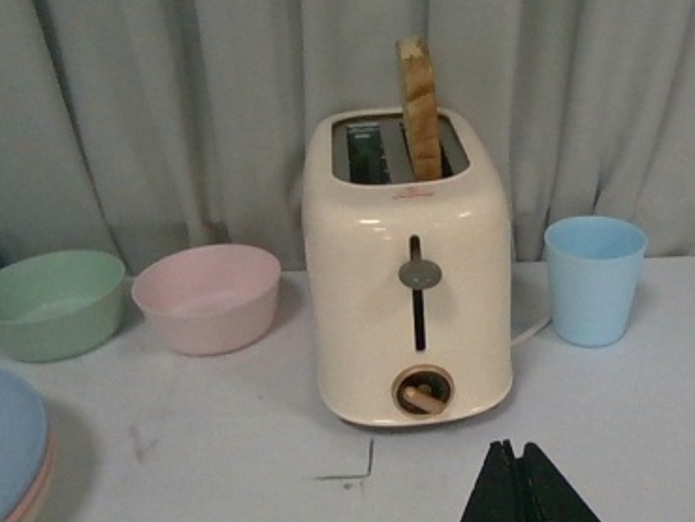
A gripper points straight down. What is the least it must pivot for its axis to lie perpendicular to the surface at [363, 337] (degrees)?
Approx. 87°.

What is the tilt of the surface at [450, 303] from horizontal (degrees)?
Approx. 87°.

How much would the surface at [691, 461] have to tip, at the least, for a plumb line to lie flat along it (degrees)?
Approx. 90°.

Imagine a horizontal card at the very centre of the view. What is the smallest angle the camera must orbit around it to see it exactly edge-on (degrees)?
Approx. 28°.

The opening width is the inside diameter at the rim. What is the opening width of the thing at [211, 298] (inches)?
Approx. 4 inches.

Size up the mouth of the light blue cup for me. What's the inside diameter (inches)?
Approx. 3 inches.

